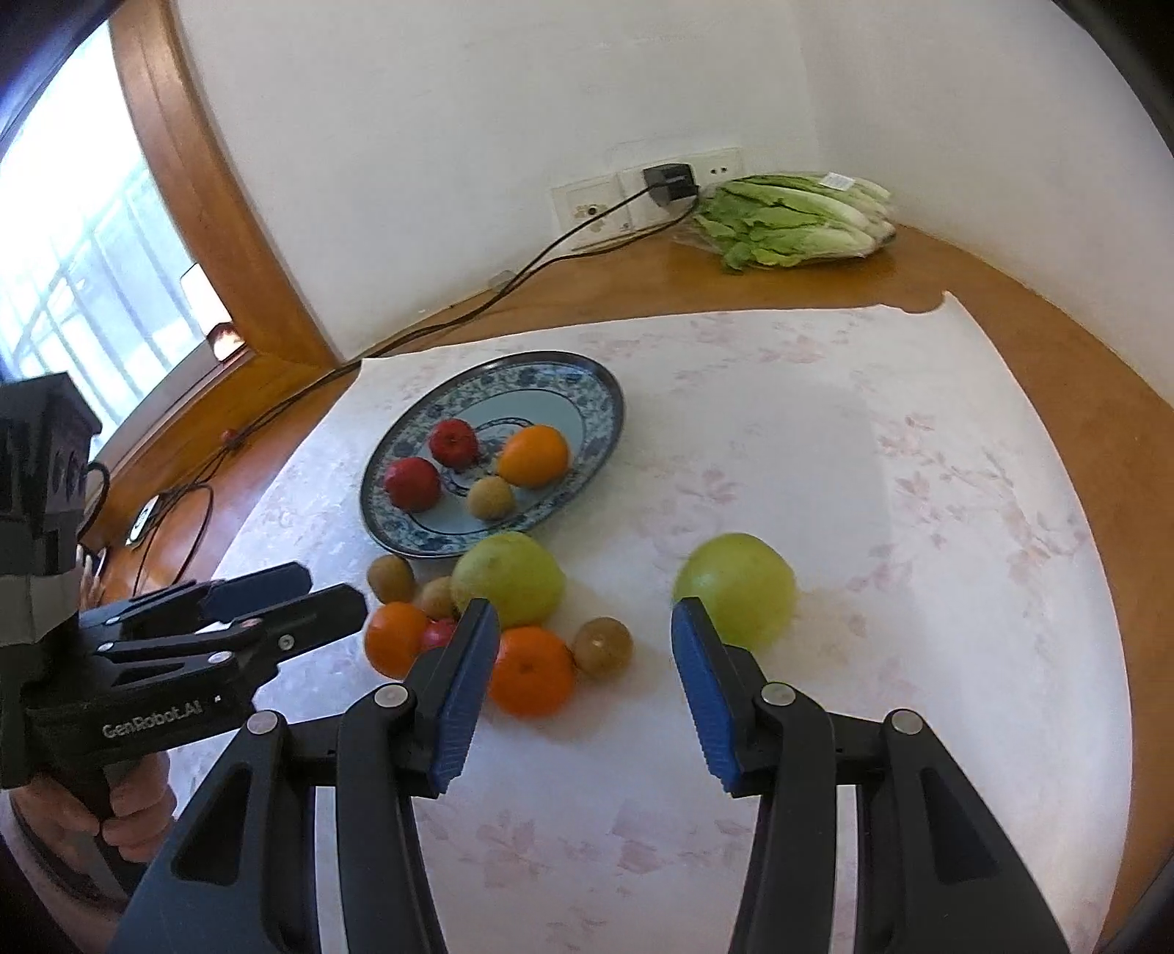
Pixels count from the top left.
Query: If the picture were reflected across its vertical centre line, is the red fruit at (x=409, y=481) then to the left or right of the green fruit at (x=743, y=584)?
A) left
B) right
Result: B
Query: If a laser dot intended for the red fruit at (x=409, y=481) fell on the green fruit at (x=743, y=584), would the dot be off to the left or right of where it should be?
A) right
B) left
Result: A
Query: Which wording, farther from or closer to, turns 'the red fruit at (x=409, y=481) is ___ the lens than the small brown fruit at (x=601, y=647)' into an incorrect statement?
A) closer to
B) farther from
Result: A
Query: Would a depth camera at this viewpoint give the red fruit at (x=409, y=481) a greater depth reading than the green fruit at (x=743, y=584)?
A) no
B) yes
Result: B
